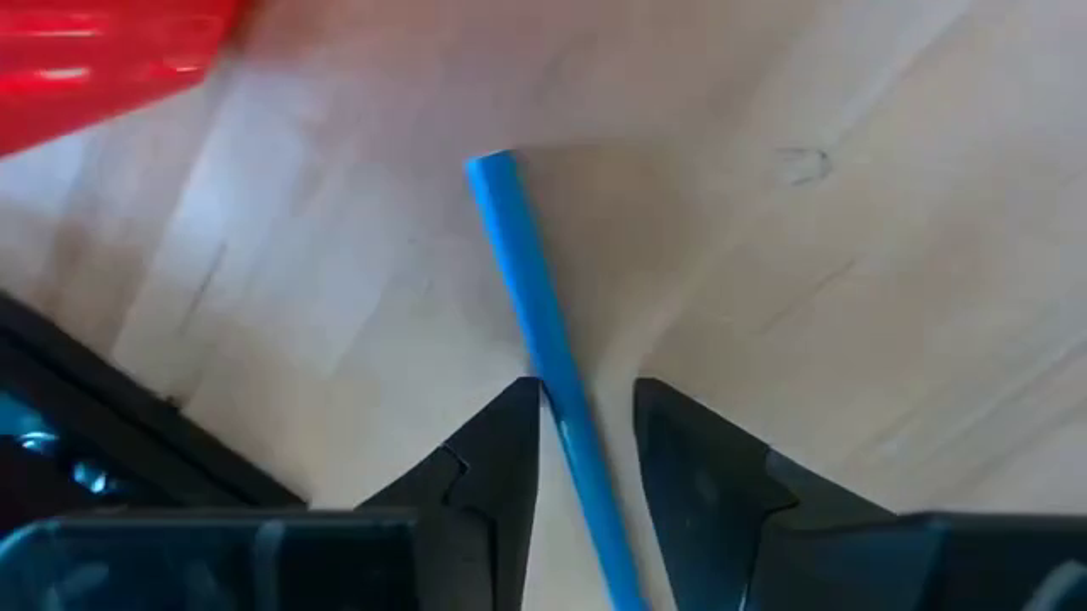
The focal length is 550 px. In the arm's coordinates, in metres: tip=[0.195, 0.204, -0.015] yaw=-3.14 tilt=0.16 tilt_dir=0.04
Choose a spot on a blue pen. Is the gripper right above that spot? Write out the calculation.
Blue pen: pixel (542, 347)
Where the gripper would land: (598, 405)
Error right in the picture ≈ -0.011 m
Error up in the picture ≈ 0.012 m
Picture right, in the arm's axes = (cos(yaw), sin(yaw)) = (cos(-3.14), sin(-3.14)) = (-1.000, -0.002)
Picture up, in the arm's axes = (-sin(yaw), cos(yaw)) = (0.002, -1.000)
Move = error right · picture right + error up · picture up = -0.011 · (-1.000, -0.002) + 0.012 · (0.002, -1.000) = (0.011, -0.012) m
Target = tip + move = (0.195, 0.204) + (0.011, -0.012) = (0.206, 0.192) m
Length of the move = √(0.011² + (-0.012)²) = 0.016 m
Lined up (within 0.02 m)? 0.016 < 0.02, so yes
